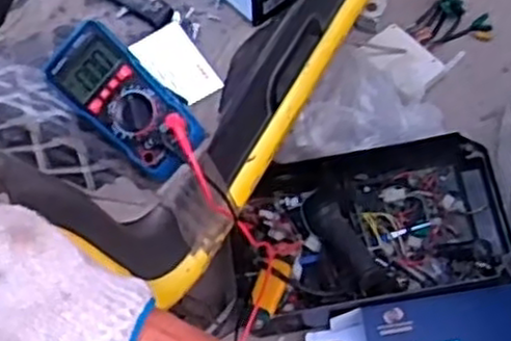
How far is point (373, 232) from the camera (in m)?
0.951
